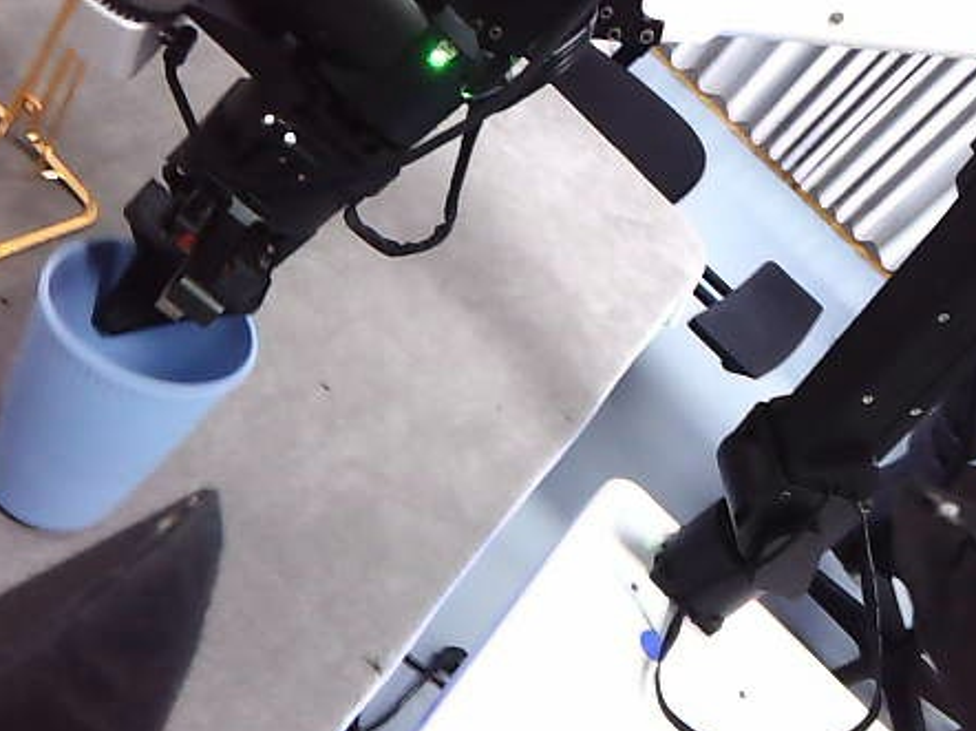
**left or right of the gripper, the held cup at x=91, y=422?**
Left.

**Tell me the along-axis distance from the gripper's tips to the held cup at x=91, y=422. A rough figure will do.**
Approx. 216 mm.

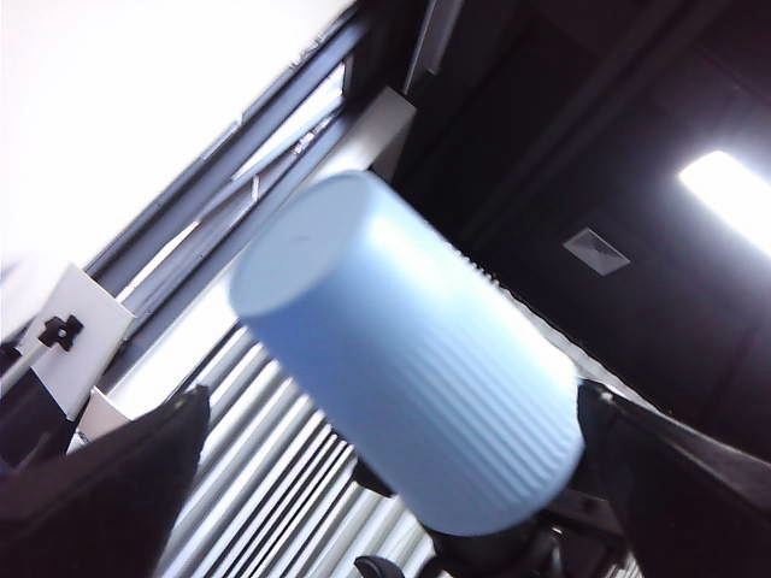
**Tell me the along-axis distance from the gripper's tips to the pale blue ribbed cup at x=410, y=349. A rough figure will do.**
Approx. 63 mm.

